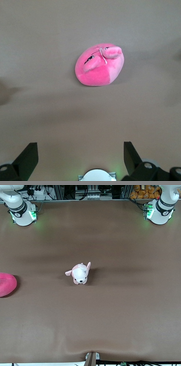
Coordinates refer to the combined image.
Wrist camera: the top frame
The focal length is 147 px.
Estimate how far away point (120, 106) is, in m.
0.65
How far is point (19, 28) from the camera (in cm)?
58.8
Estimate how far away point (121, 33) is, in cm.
59.0
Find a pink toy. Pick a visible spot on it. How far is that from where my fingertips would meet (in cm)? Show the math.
Where the fingertips would meet: at (80, 144), depth ≈ 16.4 cm
Pink toy: at (99, 64), depth ≈ 45.9 cm
Forward = object depth − fingertip depth = 45.9 − 16.4 = 29.5 cm
Right of the fingertips ≈ 3.8 cm
Down from the fingertips ≈ -14.2 cm
Distance = √(forward² + right² + down²) = √(29.5² + 3.8² + (-14.2)²) = 33.0 cm
